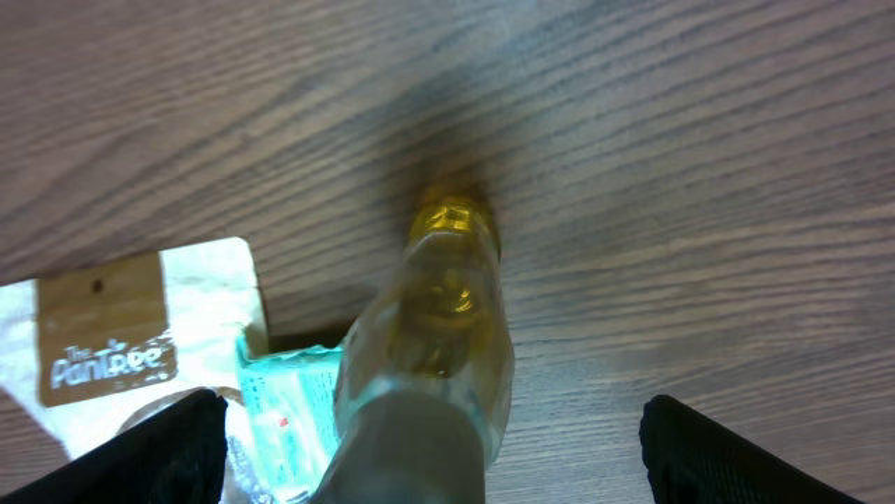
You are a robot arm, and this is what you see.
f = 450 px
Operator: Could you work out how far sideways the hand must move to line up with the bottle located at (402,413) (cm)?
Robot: left 0.8
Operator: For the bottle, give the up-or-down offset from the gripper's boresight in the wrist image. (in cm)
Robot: up 0.8
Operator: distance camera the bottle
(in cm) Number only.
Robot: 8.5
